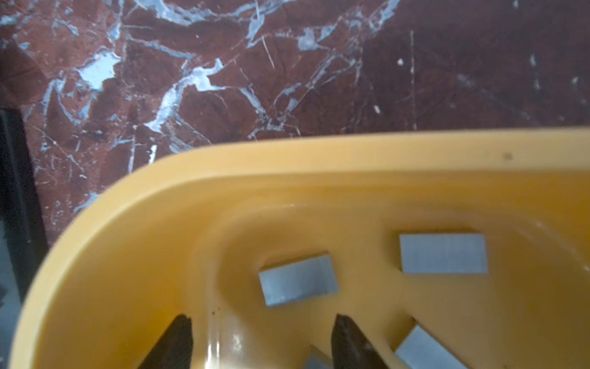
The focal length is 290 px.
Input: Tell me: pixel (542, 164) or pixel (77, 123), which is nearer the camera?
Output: pixel (542, 164)
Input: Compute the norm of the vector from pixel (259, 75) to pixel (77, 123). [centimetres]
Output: 8.9
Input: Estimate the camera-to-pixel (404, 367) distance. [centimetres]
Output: 11.1
